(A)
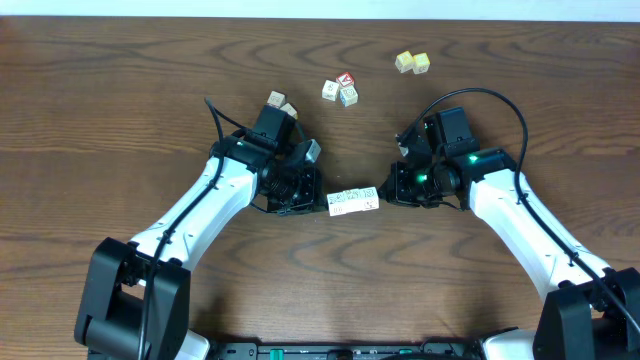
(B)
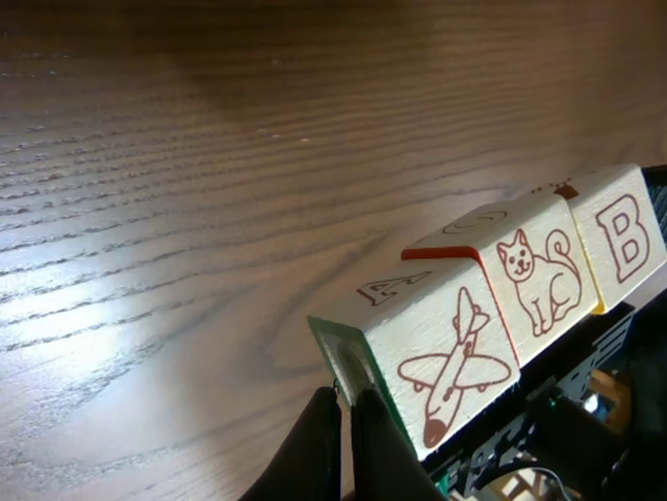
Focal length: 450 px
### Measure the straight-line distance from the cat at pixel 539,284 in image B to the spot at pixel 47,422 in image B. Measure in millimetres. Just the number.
167

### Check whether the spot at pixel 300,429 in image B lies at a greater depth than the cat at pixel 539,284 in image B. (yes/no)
no

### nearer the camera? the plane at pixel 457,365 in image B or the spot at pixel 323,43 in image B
plane at pixel 457,365 in image B

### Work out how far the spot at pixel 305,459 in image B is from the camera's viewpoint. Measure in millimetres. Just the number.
64

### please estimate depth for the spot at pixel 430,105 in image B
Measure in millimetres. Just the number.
211

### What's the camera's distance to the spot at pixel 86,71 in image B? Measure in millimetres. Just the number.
126

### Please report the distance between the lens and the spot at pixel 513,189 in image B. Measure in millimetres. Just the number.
286

